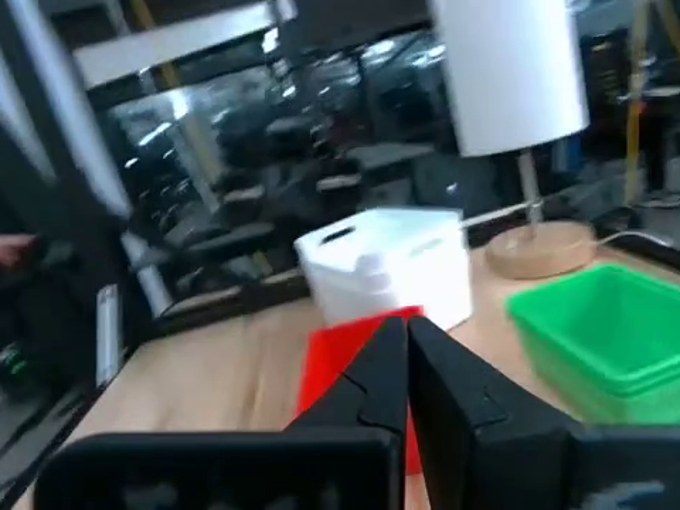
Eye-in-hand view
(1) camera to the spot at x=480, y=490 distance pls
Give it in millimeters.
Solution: 56
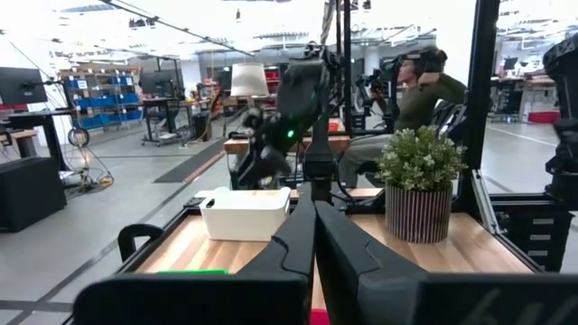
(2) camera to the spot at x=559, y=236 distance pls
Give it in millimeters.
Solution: 699
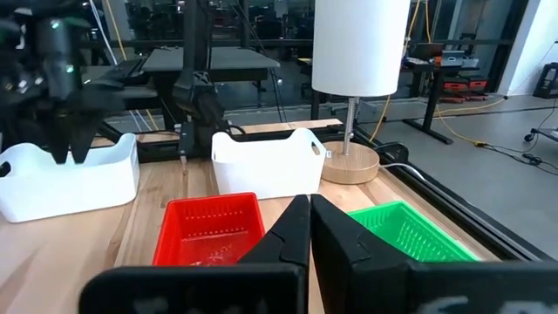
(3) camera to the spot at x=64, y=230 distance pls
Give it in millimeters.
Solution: 416
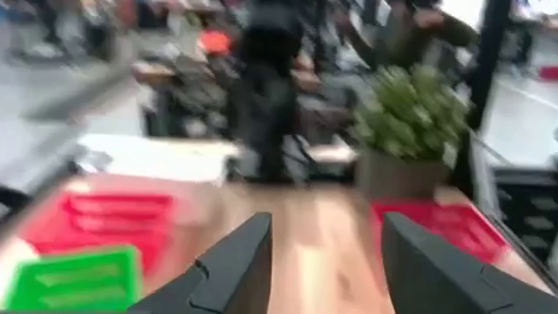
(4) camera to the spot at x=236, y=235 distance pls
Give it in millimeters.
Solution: 88
